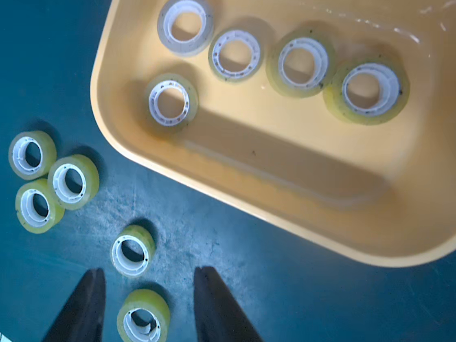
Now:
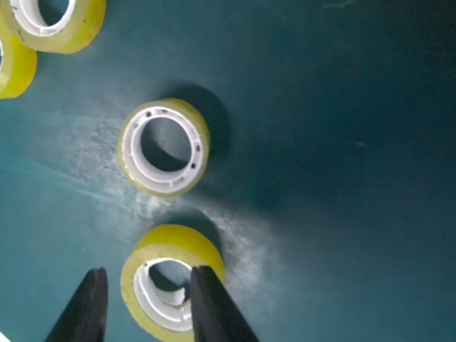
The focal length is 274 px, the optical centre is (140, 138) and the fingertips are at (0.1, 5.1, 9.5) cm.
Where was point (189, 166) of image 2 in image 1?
[144, 260]
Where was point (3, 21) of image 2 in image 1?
[50, 194]
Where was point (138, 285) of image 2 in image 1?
[125, 324]
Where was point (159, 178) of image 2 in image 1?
[131, 268]
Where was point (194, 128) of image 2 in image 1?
[147, 242]
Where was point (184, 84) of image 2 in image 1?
[141, 219]
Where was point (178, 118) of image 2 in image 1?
[139, 240]
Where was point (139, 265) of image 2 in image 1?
[126, 313]
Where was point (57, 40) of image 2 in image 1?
[77, 204]
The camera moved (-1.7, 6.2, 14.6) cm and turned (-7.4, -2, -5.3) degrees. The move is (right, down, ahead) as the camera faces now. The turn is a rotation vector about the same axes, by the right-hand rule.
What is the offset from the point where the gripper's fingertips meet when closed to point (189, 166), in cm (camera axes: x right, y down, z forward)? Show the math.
In image 1: (144, 260)
Lens distortion: small, but non-square pixels can throw off triangulation
Depth by eye ≈ 12.0 cm
Right of the camera = (x - centre x) * depth / focal length = (189 - 140) * 12.0 / 274 = 2.1 cm
Down from the camera = (y - centre y) * depth / focal length = (166 - 138) * 12.0 / 274 = 1.2 cm
Offset = (right, down, depth) - fingertips = (2.1, 1.2, 12.0) - (0.1, 5.1, 9.5) = (2.0, -3.9, 2.5) cm
Would the fingertips close on that exact spot? no
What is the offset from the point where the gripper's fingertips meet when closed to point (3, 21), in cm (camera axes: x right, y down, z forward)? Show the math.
In image 1: (50, 194)
Lens distortion: small, but non-square pixels can throw off triangulation
Depth by eye ≈ 13.4 cm
Right of the camera ≈ -6.7 cm
Down from the camera ≈ -5.3 cm
Offset = (right, down, depth) - fingertips = (-6.7, -5.3, 13.4) - (0.1, 5.1, 9.5) = (-6.8, -10.4, 3.9) cm
Would the fingertips close on that exact spot? no
